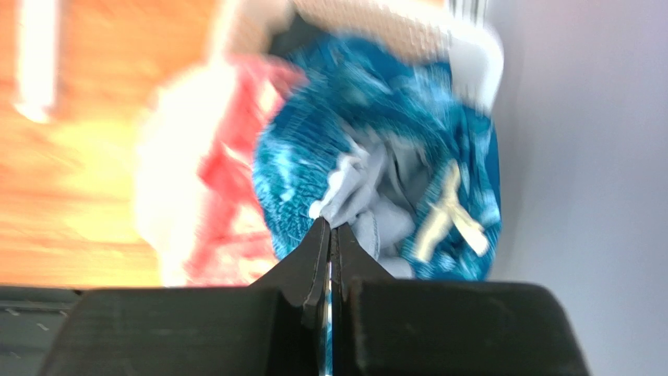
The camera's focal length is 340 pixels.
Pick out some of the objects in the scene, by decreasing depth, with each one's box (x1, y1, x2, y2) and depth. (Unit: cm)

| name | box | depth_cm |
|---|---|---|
| white plastic object | [15, 0, 61, 123] | 42.6 |
| black cloth | [268, 12, 327, 58] | 35.5 |
| white plastic object | [207, 0, 504, 114] | 32.9 |
| white laundry basket | [135, 0, 503, 286] | 31.7 |
| red and white cloth | [135, 56, 305, 286] | 30.9 |

